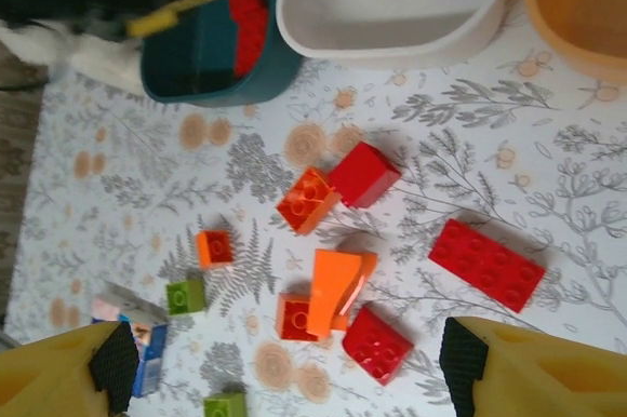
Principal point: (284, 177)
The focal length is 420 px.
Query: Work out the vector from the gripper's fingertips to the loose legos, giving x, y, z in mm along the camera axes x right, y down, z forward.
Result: (38, 44, 213)
